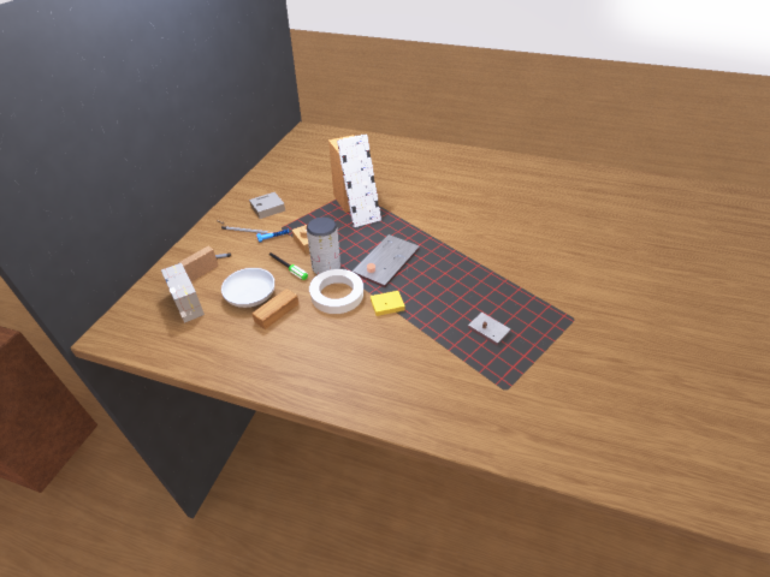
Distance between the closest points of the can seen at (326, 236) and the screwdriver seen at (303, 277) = 17 millimeters
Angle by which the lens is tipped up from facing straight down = 46 degrees
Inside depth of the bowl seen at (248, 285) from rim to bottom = 21 millimeters
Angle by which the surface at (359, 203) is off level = 68 degrees
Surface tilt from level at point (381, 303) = 1 degree
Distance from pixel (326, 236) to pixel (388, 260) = 174 millimeters
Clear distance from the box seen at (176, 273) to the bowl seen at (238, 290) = 48 millimeters
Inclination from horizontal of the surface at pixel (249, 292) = 0 degrees
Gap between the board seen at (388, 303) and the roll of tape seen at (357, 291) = 18 millimeters
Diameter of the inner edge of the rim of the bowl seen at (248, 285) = 107 millimeters
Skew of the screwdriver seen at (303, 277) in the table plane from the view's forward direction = 49 degrees
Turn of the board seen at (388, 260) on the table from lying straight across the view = 58 degrees
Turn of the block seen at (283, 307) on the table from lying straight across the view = 51 degrees
